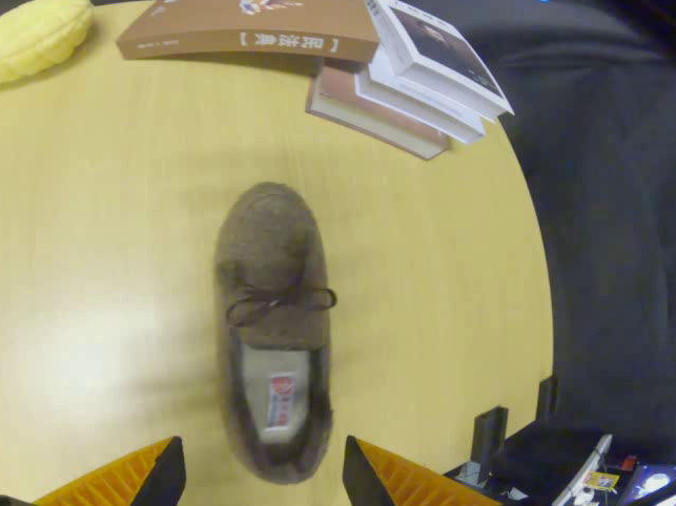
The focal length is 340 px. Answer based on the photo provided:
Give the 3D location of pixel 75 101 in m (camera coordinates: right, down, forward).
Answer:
(-0.246, -0.198, 0.242)

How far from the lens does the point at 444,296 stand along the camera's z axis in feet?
1.248

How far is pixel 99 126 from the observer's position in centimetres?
25.0

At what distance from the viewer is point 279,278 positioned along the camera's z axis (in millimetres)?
214

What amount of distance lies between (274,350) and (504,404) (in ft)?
1.250

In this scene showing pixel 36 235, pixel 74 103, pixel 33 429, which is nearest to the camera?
pixel 33 429

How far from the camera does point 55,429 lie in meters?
0.161

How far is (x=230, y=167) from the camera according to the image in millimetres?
299

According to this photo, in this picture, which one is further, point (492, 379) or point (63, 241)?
point (492, 379)

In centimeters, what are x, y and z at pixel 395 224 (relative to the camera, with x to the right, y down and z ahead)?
(6.3, -3.7, 37.0)

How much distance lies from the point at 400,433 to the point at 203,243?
0.287 meters

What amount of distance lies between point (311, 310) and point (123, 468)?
15.3 centimetres

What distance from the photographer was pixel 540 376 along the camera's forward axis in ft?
1.521

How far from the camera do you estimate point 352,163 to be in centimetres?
36.3

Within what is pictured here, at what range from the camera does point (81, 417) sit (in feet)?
0.580

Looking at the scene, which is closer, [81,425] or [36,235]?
[81,425]

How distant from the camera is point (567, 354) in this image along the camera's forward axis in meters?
0.490

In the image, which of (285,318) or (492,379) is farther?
(492,379)

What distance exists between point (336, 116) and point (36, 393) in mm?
415

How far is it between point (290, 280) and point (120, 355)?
0.487ft

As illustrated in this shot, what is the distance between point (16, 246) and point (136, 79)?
229 millimetres

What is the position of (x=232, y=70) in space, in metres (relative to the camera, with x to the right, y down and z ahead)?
(-0.103, -0.245, 0.329)

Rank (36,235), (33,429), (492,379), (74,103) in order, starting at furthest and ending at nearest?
(492,379) → (74,103) → (36,235) → (33,429)
